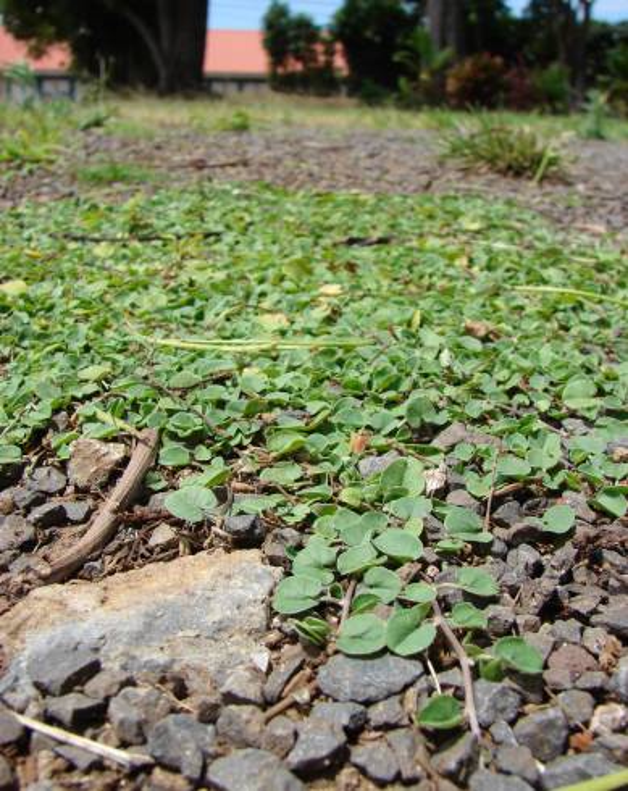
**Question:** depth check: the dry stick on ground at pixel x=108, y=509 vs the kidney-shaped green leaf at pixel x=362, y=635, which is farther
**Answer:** The dry stick on ground

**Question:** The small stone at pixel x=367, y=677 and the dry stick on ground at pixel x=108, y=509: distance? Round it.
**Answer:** 16cm

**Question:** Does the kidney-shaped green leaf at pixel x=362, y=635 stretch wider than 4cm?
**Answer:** Nope

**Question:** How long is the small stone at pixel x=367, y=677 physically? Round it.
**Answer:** 4cm

